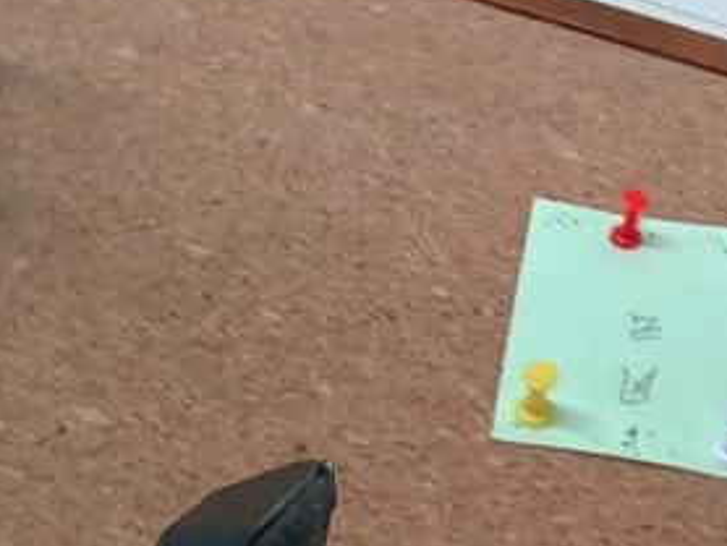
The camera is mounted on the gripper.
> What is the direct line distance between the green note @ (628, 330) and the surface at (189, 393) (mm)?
~90 mm
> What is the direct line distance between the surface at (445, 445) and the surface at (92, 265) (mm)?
~86 mm
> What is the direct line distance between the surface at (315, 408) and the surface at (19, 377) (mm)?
~55 mm
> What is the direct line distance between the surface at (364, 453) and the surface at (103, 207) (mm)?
~90 mm
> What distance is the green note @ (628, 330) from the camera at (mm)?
The camera is 213 mm from the green note @ (628, 330).
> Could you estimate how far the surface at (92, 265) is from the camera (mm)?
It's 224 mm away.
